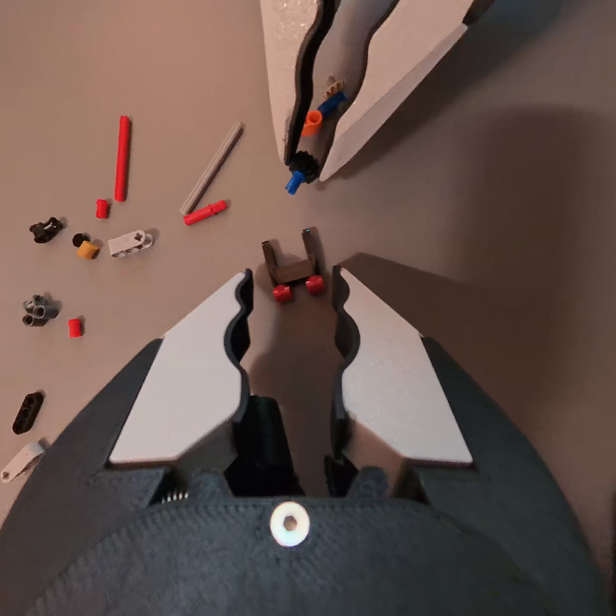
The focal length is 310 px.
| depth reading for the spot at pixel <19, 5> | 184 millimeters |
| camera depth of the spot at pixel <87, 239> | 169 millimeters |
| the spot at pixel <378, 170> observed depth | 156 millimeters |
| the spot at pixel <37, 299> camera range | 167 millimeters |
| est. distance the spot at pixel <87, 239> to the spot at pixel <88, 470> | 154 millimeters |
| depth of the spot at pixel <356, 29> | 161 millimeters |
